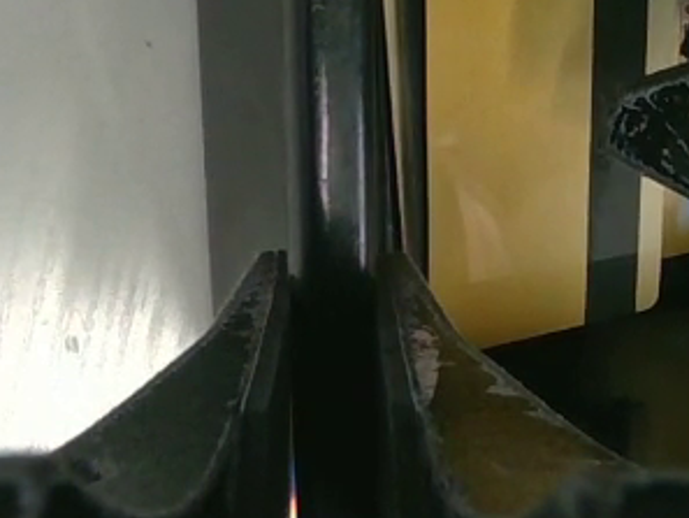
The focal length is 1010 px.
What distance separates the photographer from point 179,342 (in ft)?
0.658

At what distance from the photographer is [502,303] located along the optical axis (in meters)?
0.188

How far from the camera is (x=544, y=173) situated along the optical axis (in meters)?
0.182

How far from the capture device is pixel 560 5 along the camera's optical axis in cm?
17.1

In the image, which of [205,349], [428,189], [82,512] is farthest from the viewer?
[428,189]

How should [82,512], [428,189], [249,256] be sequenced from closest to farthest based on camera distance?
[82,512], [428,189], [249,256]

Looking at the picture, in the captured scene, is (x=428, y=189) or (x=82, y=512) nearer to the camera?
(x=82, y=512)

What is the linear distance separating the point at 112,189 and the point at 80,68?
23 mm

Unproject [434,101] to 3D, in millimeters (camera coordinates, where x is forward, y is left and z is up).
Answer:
(169, -15, 27)

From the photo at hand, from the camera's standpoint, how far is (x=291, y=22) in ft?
0.378

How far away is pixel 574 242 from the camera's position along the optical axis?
189mm

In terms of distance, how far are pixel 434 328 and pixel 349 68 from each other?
32 millimetres

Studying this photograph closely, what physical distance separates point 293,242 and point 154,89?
0.230ft

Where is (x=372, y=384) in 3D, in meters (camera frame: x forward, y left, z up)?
(0.095, -0.003, -0.011)

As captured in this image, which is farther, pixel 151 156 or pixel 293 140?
pixel 151 156

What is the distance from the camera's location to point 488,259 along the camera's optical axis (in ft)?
0.603

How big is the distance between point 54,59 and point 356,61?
77 mm

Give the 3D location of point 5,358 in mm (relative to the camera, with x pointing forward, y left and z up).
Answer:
(186, 62, -18)

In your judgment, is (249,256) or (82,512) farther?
(249,256)

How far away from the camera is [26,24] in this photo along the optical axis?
16.8 cm

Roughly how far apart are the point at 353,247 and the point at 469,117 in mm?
58

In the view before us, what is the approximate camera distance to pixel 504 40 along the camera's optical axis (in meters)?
0.170

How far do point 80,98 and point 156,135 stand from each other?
0.016m
